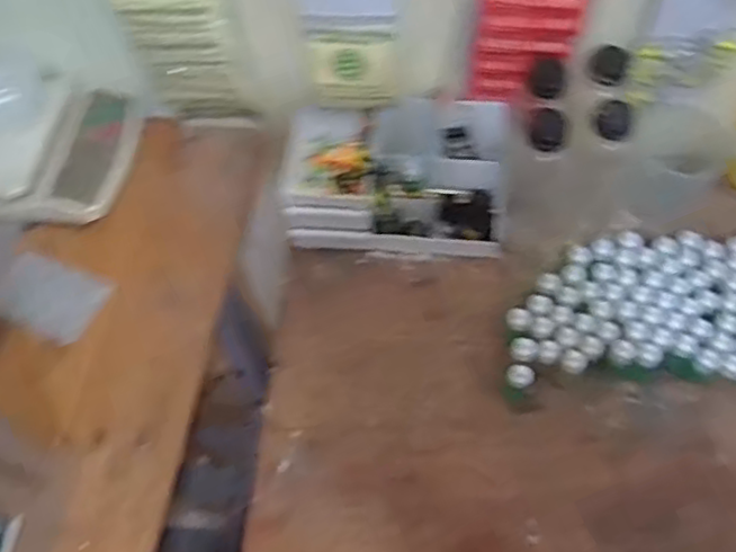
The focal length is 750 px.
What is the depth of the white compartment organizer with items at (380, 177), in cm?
83.0
